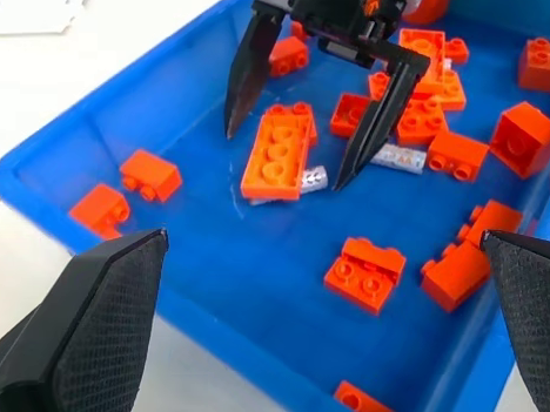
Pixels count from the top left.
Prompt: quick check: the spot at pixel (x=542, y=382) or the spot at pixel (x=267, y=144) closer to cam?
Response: the spot at pixel (x=542, y=382)

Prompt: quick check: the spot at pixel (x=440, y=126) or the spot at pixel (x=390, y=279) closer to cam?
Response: the spot at pixel (x=390, y=279)

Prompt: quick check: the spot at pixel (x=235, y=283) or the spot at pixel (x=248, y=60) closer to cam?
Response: the spot at pixel (x=235, y=283)

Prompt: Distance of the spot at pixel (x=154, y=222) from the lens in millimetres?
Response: 255 mm

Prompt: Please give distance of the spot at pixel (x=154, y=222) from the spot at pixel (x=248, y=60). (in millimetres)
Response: 107 mm

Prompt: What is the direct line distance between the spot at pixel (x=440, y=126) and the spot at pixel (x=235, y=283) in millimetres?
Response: 149 mm

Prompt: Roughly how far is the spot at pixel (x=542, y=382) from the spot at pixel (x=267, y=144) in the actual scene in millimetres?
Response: 202 mm

